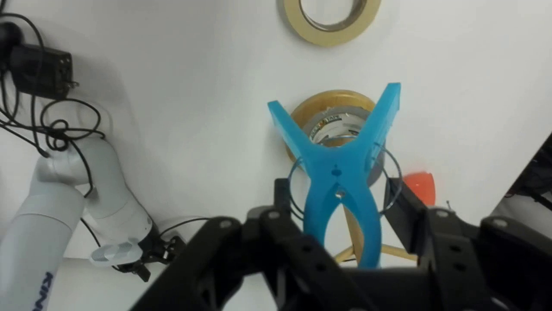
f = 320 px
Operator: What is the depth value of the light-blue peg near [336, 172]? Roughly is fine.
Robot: 0.16 m
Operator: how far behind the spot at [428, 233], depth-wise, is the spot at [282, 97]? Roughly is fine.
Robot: 0.37 m
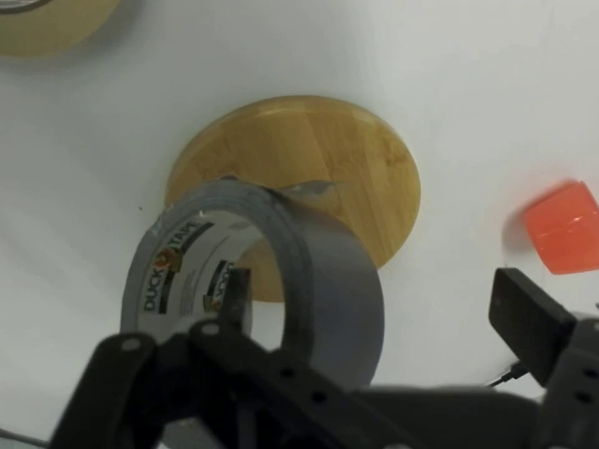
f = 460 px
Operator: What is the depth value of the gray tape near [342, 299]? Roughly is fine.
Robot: 0.16 m
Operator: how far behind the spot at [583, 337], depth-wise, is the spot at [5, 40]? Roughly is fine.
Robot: 0.07 m
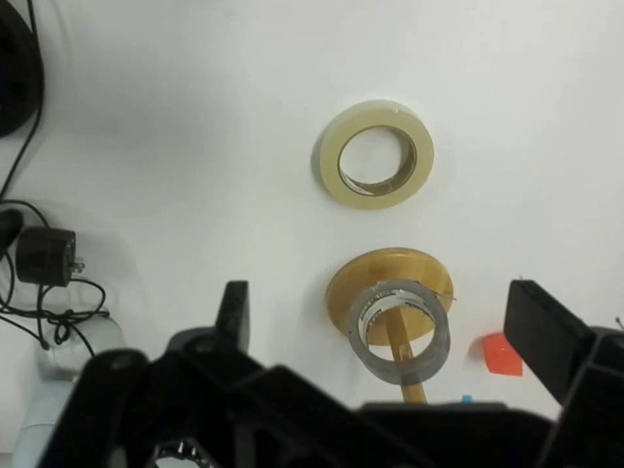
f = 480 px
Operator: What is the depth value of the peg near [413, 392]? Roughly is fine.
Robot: 0.51 m
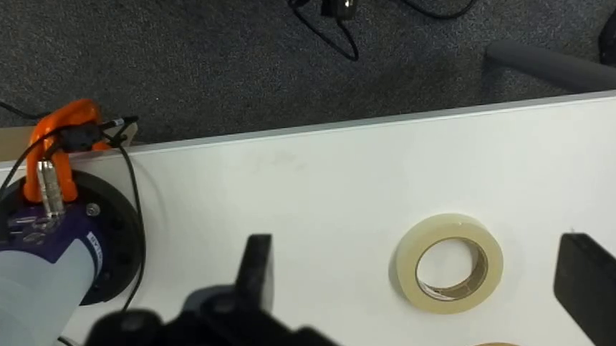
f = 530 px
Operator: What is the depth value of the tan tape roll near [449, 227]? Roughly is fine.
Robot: 0.57 m
